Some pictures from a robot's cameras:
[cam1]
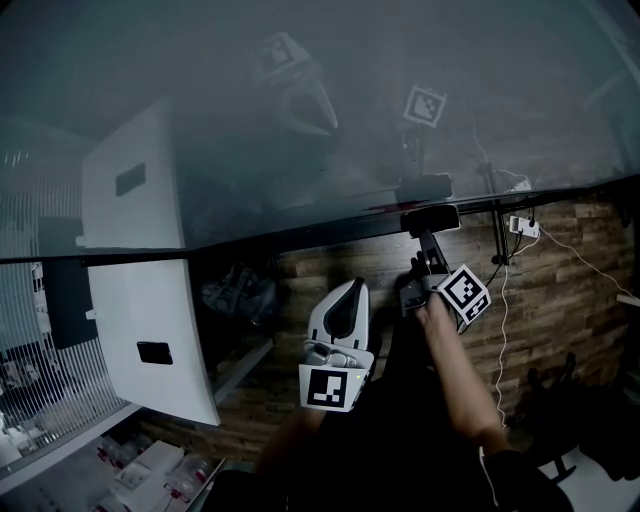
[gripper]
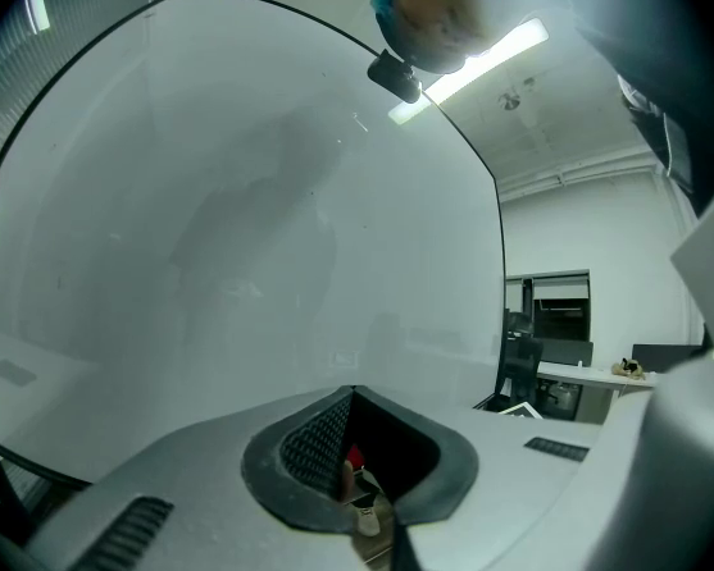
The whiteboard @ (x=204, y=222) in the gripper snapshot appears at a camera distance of 5.3 inches.
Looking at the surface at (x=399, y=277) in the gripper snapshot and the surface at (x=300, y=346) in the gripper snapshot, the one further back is the surface at (x=399, y=277) in the gripper snapshot.
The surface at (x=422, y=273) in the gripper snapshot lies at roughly 11.2 inches from the camera.
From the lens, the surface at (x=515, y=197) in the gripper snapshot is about 81.7 inches away.
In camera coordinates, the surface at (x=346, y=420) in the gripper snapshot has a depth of 3.6 inches.
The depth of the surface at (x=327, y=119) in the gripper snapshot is 7.6 inches.
